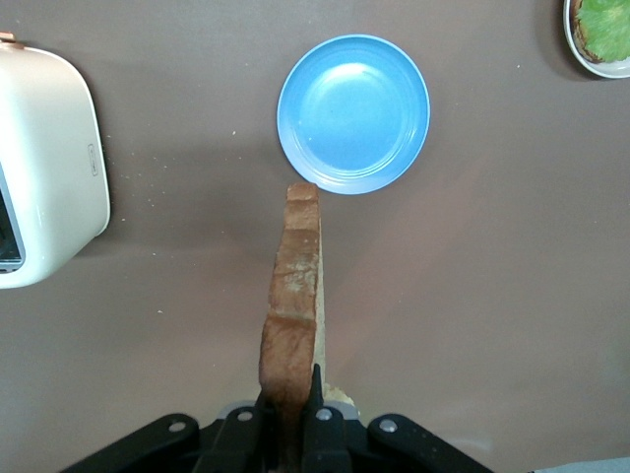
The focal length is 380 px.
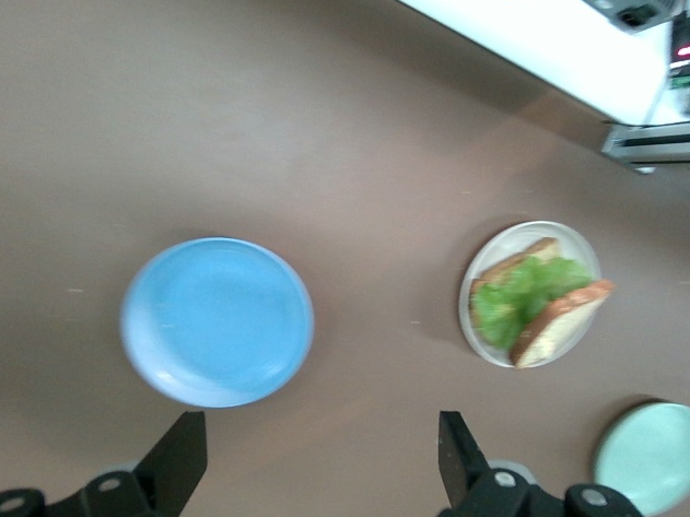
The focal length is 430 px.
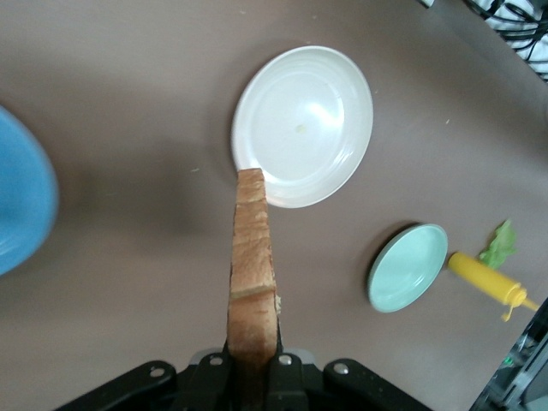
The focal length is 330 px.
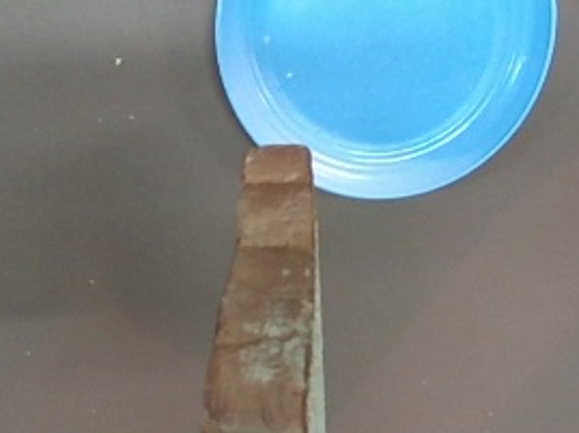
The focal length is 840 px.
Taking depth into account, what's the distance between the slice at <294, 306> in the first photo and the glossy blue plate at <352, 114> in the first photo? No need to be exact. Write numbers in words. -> forty-two centimetres
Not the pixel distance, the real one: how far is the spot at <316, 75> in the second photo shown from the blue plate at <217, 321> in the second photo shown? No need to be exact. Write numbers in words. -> thirty centimetres
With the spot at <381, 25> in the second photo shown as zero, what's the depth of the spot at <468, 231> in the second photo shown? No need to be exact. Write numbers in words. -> seven centimetres
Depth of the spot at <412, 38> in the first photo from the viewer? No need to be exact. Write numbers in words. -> forty-eight centimetres
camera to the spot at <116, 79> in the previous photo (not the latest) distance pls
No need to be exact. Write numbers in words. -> thirty-two centimetres
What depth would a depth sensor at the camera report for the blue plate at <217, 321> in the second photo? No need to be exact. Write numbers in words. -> forty-eight centimetres
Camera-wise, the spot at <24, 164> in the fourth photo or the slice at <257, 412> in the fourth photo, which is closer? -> the slice at <257, 412> in the fourth photo
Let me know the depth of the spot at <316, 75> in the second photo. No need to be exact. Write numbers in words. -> forty-six centimetres
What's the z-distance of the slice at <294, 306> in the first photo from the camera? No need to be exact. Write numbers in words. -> thirteen centimetres
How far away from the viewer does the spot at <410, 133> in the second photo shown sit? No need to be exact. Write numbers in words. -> forty-nine centimetres
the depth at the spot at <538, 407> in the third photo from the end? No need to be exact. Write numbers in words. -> sixty-one centimetres
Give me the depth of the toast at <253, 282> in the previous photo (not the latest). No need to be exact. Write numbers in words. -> thirteen centimetres
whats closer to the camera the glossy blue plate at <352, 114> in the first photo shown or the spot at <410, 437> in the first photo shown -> the spot at <410, 437> in the first photo shown
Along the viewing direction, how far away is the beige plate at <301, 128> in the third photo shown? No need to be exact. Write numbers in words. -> forty-three centimetres
